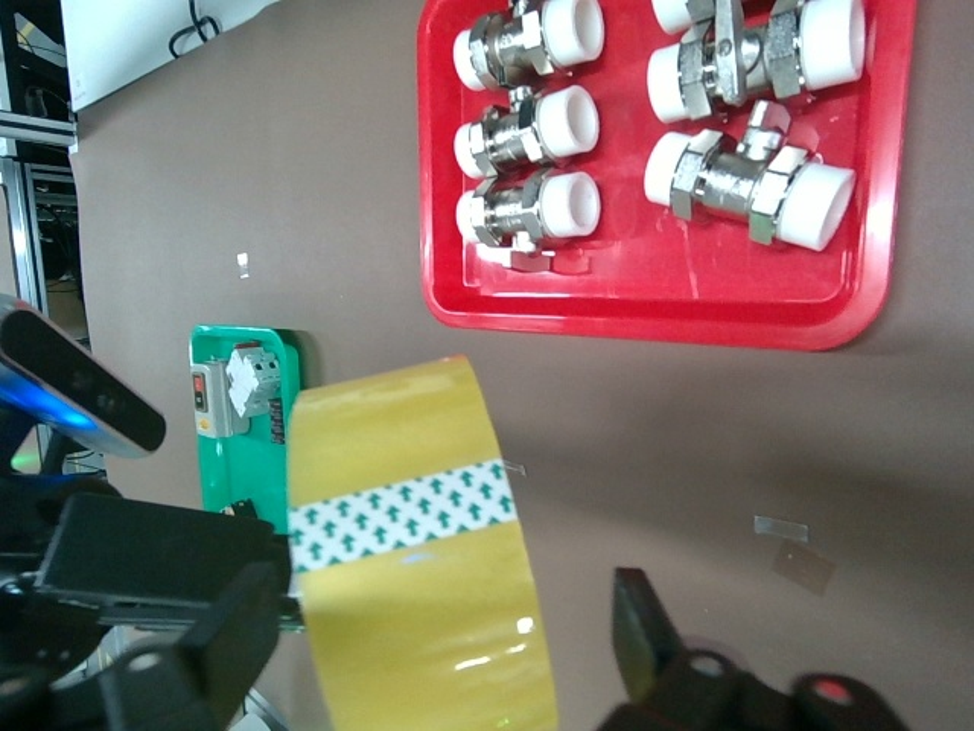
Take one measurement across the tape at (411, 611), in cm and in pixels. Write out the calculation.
Physical size ~ 5.8 cm
Edge pixels: (299, 590), (523, 539)
Apparent size = sqrt((523 - 299)**2 + (590 - 539)**2) = 230 px
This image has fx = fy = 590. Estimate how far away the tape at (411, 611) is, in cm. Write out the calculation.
Distance from the camera = focal length * physical size / apparent size = 590 * 5.8 / 230 = 14.9 cm
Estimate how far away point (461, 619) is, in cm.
14.7
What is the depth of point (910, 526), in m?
0.310
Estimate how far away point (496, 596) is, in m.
0.148
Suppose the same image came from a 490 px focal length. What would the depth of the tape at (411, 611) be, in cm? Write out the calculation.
Distance from the camera = focal length * physical size / apparent size = 490 * 5.8 / 230 = 12.4 cm
